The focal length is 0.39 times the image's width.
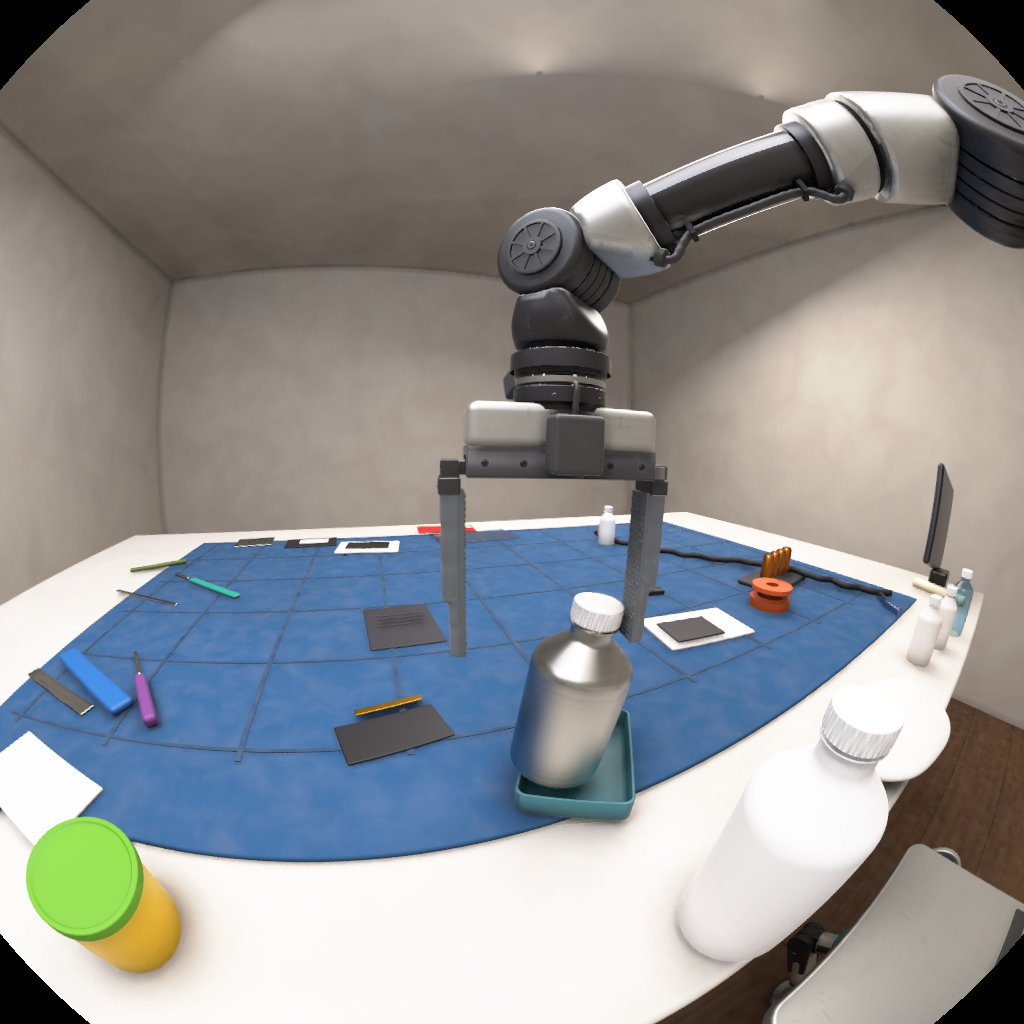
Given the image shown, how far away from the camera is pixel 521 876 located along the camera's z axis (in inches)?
9.12

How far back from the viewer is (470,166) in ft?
5.074

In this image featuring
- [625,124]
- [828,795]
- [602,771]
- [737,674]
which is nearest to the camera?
[828,795]

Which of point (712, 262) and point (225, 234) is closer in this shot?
point (225, 234)

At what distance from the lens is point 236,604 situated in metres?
0.703

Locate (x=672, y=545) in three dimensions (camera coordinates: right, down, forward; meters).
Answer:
(0.566, 0.118, 1.330)

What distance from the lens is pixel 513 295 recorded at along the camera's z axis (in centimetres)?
322.3

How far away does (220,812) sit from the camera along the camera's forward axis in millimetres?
230

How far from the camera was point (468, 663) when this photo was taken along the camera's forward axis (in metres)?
0.579

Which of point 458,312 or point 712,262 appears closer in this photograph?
point 712,262

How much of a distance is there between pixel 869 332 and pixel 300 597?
9.418 feet

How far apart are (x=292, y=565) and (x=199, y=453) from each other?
8.383 ft

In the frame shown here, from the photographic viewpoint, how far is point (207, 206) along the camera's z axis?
1.384 metres

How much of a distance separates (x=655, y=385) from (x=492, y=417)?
11.924ft

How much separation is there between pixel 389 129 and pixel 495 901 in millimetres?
2353

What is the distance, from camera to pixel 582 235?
20.5 cm

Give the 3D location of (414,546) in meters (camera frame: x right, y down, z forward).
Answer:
(-0.314, 0.111, 1.258)

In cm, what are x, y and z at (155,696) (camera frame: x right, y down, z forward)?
(-50.1, 25.9, 35.9)

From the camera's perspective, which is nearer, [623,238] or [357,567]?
[623,238]

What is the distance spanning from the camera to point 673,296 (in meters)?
3.024

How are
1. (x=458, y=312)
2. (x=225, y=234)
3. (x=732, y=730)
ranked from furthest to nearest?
1. (x=458, y=312)
2. (x=225, y=234)
3. (x=732, y=730)

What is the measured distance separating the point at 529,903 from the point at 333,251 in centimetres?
345.4

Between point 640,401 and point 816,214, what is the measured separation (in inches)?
95.63
